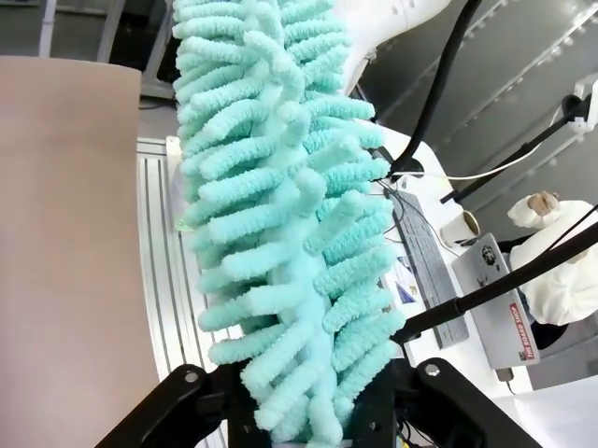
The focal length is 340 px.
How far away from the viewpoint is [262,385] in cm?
8.2

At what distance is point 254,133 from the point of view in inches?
3.98

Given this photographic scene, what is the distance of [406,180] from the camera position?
1.005 m

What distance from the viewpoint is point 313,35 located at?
11.0cm

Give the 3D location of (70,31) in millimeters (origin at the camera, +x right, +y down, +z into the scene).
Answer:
(-1546, -1340, 1628)

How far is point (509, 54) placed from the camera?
5.785ft

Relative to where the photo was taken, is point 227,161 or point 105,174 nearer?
point 227,161

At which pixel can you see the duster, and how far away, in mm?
(291,234), 95 mm

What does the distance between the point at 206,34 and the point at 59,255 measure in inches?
15.44

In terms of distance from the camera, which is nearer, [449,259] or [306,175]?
[306,175]

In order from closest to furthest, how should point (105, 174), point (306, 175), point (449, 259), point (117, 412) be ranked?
point (306, 175)
point (117, 412)
point (105, 174)
point (449, 259)

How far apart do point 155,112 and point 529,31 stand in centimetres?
237.9

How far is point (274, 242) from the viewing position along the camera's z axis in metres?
0.093

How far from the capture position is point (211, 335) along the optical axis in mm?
570

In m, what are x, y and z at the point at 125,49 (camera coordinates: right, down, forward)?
(-1.054, -1.096, 1.668)

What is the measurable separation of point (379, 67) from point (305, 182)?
118.33 inches

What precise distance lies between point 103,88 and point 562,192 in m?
2.347

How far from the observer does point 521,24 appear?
63.81 inches
